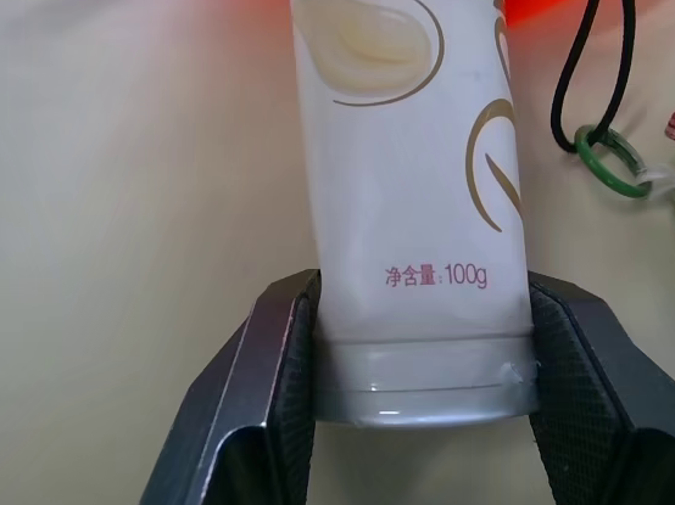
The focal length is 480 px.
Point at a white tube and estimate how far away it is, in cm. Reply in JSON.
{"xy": [424, 323], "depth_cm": 7.7}
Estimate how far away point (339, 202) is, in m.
0.09
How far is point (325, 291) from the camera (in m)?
0.08
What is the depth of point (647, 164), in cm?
12.4
